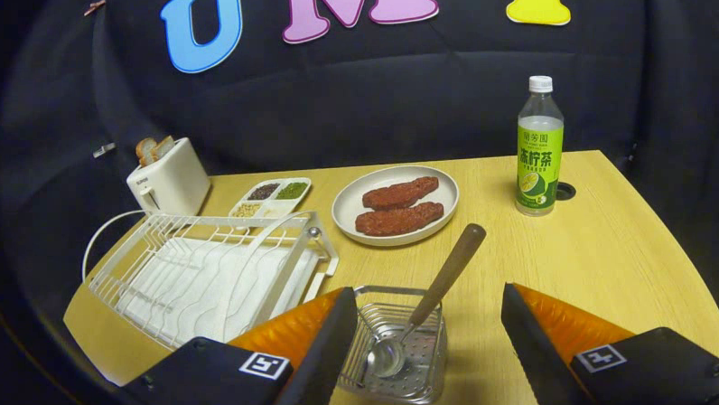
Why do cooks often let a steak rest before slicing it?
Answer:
Resting helps the meat keep more of its juices when it is cut.
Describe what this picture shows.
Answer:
A two-jawed gripper is held over a wooden table set with kitchen items and food, in front of a black cloth with colourful letters.
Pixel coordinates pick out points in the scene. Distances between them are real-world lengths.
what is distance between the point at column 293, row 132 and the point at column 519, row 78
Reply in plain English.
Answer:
The vector from the point at column 293, row 132 to the point at column 519, row 78 has a length of 55.2 cm.
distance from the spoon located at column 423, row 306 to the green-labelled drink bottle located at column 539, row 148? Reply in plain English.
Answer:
A straight line from the spoon located at column 423, row 306 to the green-labelled drink bottle located at column 539, row 148 would be 26.5 cm long.
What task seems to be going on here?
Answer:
Probably picking up or placing the spoon
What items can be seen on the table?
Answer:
Toaster with bread, dish rack, divided dish, plate of meat-like pieces, bottle, metal basket, spoon
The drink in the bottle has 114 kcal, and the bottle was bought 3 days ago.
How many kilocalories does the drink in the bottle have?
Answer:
The drink in the bottle has 114 kcal.
